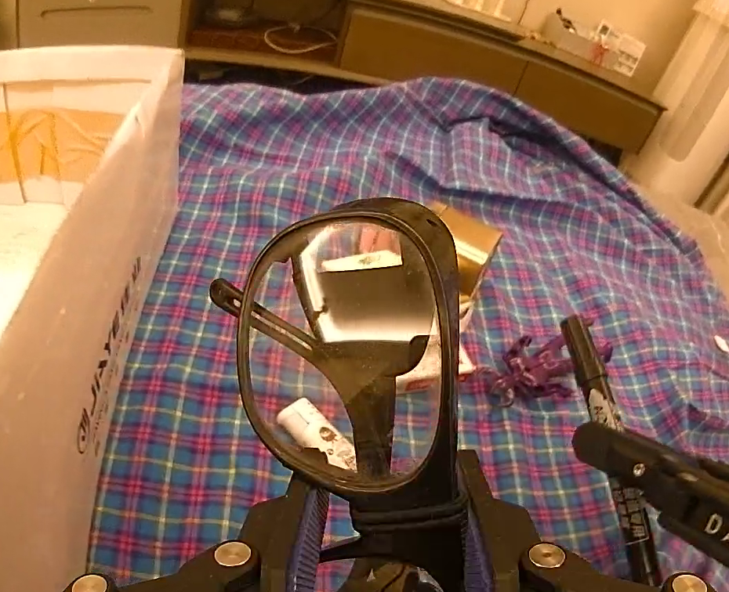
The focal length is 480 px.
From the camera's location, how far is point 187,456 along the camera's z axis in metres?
0.21

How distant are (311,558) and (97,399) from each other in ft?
0.45

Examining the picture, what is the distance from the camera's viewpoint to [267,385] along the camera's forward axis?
100 mm

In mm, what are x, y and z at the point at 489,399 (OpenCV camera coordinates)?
(72, 60, 270)

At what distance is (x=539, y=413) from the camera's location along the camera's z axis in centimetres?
27.1

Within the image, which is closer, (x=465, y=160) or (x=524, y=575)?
(x=524, y=575)

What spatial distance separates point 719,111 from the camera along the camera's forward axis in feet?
4.38

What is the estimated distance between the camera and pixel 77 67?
23.2 centimetres

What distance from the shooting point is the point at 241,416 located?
22.8 cm

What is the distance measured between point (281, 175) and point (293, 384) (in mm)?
283

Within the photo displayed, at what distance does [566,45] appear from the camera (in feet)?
4.93

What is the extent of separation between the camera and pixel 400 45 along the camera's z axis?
1308 mm

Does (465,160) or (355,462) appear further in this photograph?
(465,160)

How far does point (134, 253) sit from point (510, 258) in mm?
270

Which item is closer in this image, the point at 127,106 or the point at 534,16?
the point at 127,106

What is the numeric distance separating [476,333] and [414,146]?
250mm

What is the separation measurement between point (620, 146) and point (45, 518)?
1.89m

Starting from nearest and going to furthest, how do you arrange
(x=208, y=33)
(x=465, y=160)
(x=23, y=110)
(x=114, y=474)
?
(x=114, y=474) → (x=23, y=110) → (x=465, y=160) → (x=208, y=33)

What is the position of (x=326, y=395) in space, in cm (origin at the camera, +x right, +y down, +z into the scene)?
(-0.8, 2.0, 9.6)

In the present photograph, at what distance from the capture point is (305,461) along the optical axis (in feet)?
0.31

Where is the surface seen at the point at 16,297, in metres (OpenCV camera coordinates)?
(-0.213, -0.004, 0.241)

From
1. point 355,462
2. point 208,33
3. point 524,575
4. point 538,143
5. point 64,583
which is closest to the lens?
point 524,575

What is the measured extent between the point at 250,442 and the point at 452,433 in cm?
15.4
